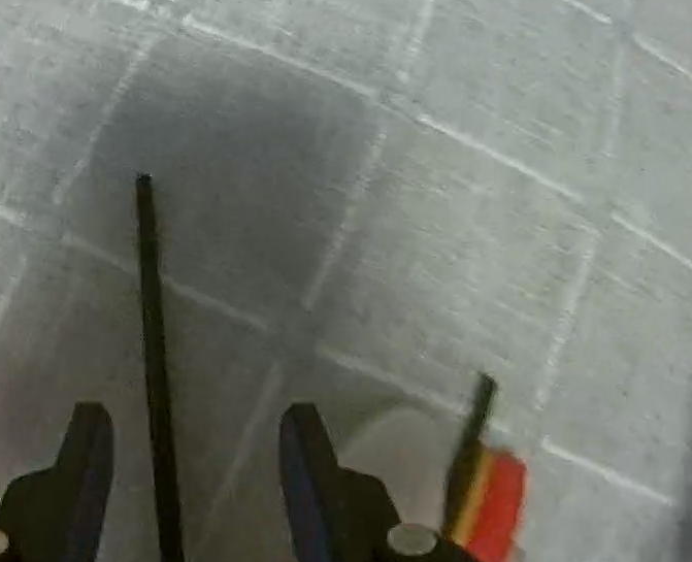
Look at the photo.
Camera-to-surface at (436, 426) range?
A) 16.1 centimetres B) 9.0 centimetres
Answer: A
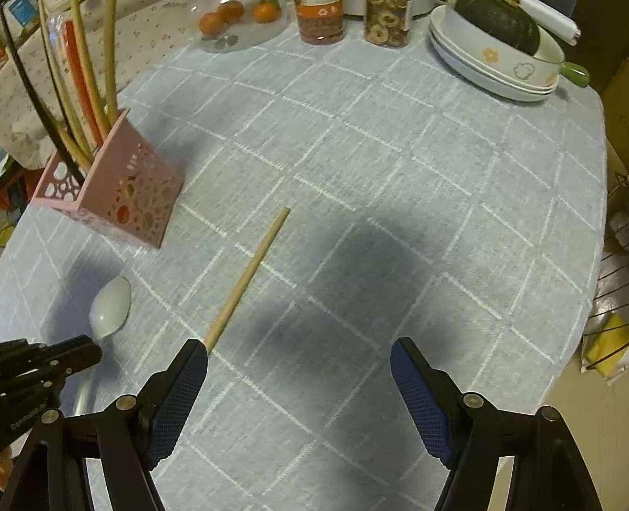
Camera-to-surface at (319, 195) range?
A) 12.5 centimetres B) 41.2 centimetres C) 22.7 centimetres
Answer: C
